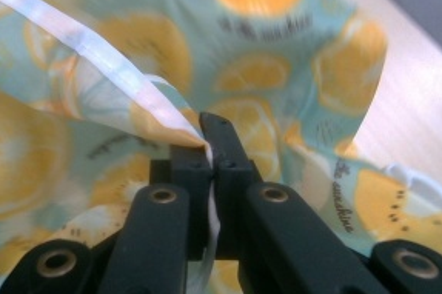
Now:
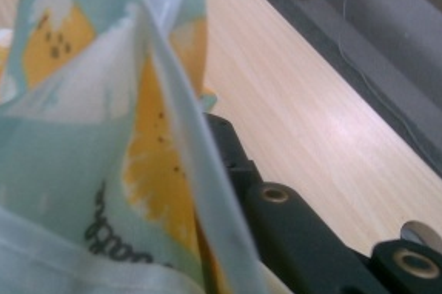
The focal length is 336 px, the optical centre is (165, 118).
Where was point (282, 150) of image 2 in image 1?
hidden
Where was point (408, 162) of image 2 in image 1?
out of view
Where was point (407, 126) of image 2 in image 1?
hidden
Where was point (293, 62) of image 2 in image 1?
[362, 0]
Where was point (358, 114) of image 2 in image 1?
[430, 55]
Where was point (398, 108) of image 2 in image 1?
hidden
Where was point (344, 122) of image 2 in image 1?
[418, 61]
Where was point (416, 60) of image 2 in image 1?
hidden
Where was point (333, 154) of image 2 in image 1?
[412, 89]
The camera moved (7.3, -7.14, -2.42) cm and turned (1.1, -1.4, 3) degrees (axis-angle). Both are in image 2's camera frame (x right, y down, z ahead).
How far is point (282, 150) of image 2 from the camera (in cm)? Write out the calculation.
Match in image 1: hidden, so can't triangulate
Depth by eye ≈ 32.7 cm
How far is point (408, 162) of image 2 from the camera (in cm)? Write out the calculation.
Match in image 1: out of view, so can't triangulate
Depth by eye ≈ 35.5 cm
